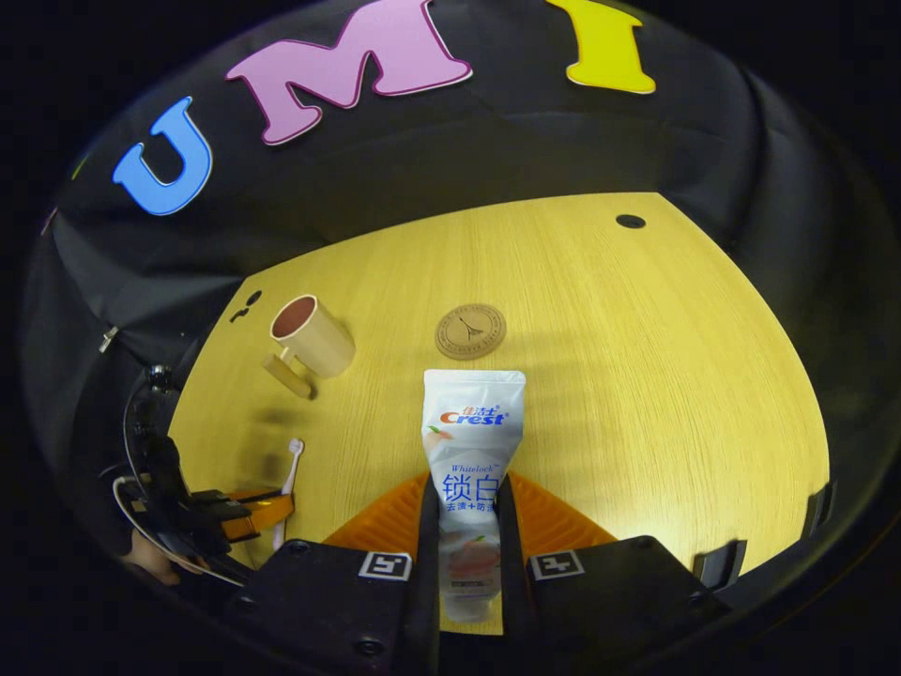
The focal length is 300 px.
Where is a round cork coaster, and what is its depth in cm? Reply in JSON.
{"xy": [469, 331], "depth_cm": 38.7}
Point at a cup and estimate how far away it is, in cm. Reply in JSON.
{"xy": [311, 334], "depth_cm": 33.5}
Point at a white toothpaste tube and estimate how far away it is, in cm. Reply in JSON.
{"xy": [474, 397], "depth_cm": 13.2}
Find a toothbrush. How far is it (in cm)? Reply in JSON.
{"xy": [295, 442], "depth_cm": 32.5}
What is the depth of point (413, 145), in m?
0.411
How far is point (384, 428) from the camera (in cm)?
32.7
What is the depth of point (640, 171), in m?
0.449
